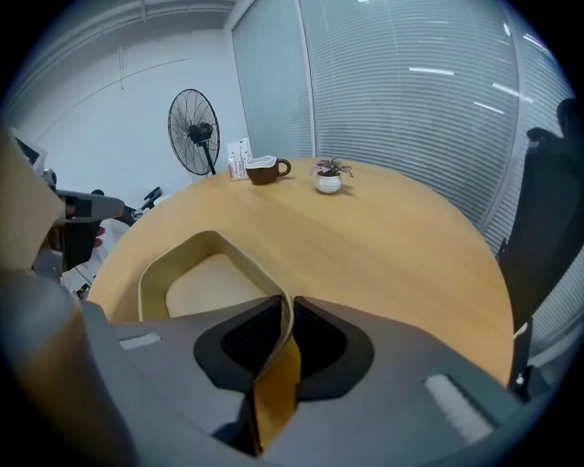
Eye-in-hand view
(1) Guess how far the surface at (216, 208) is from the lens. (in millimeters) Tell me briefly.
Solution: The surface at (216, 208) sits 308 mm from the camera.
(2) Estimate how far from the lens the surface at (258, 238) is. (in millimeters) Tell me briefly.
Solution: Seen from the camera, the surface at (258, 238) lies at a depth of 211 mm.
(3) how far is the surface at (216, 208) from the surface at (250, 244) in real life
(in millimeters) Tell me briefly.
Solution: distance from the surface at (250, 244) to the surface at (216, 208) is roughly 178 mm
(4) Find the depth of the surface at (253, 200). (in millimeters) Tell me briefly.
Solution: Relative to the camera, the surface at (253, 200) sits at a depth of 314 mm.
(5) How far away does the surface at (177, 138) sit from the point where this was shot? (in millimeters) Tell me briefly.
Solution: The camera is separated from the surface at (177, 138) by 864 mm.
